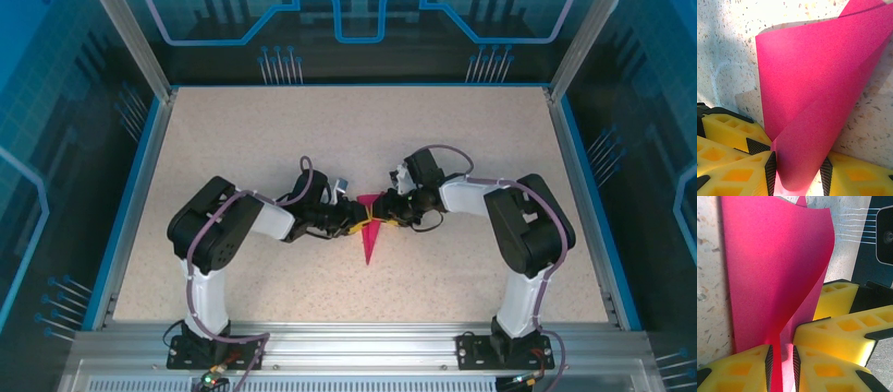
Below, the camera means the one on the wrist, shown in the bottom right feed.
Only counting the approach direction, the thin magenta-pink folded paper sheet at pixel column 773, row 269 is forward of the fingertip plane by 16 millimeters.
You point straight at the thin magenta-pink folded paper sheet at pixel column 773, row 269 after moving 6 millimeters to the left and 45 millimeters up.
